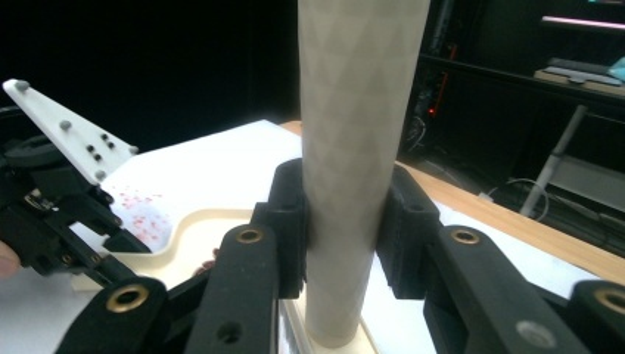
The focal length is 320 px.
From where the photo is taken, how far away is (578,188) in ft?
4.488

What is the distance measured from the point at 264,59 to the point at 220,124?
13.93 inches

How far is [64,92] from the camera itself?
0.928m

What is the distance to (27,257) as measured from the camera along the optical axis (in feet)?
0.691

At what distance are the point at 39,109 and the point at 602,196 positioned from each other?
1.785 metres

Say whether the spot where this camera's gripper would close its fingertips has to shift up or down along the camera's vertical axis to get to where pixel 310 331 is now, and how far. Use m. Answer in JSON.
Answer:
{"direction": "down", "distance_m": 0.059}

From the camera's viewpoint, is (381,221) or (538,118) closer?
(381,221)

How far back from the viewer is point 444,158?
193.9cm

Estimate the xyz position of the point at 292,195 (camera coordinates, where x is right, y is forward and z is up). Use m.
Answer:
(-0.005, 0.083, -0.005)

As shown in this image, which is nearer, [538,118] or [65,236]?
[65,236]

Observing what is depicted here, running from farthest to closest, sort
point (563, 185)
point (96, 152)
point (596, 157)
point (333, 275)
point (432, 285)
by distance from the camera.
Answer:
point (563, 185) → point (596, 157) → point (96, 152) → point (333, 275) → point (432, 285)

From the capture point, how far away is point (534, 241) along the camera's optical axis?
16.19 inches

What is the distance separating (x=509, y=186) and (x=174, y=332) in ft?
6.159

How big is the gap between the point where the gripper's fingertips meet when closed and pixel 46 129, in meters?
0.185

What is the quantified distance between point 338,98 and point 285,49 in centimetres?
155.4

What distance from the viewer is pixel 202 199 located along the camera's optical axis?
401 millimetres

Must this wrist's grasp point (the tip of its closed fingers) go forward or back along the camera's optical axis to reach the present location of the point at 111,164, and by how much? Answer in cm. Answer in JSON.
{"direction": "forward", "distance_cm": 11.1}

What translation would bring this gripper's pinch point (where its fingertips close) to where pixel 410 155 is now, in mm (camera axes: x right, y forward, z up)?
(585, 1820, 134)

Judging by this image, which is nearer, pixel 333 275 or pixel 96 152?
pixel 333 275

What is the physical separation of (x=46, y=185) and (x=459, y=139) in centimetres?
191.8

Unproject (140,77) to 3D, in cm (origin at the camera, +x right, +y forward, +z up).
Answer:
(-57.6, 107.2, 33.4)

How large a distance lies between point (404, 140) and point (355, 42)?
191.0 centimetres

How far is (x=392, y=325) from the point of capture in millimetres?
272

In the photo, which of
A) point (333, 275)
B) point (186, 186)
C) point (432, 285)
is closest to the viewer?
point (432, 285)

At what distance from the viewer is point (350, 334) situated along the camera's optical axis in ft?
0.430

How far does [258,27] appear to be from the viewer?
1.348 metres

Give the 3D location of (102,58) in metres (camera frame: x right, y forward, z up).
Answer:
(-0.637, 0.967, 0.360)
